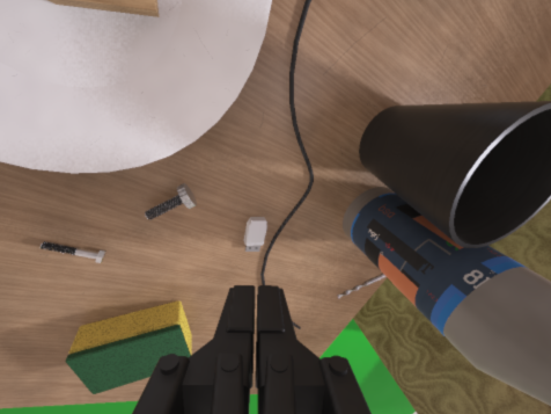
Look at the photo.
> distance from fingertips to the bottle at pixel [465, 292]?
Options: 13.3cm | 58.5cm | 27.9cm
13.3cm
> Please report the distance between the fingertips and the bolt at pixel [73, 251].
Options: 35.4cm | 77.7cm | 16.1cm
16.1cm
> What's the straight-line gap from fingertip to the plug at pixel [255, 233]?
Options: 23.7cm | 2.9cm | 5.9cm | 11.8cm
11.8cm
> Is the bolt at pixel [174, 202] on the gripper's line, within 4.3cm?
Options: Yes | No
No
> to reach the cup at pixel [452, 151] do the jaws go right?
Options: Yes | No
Yes
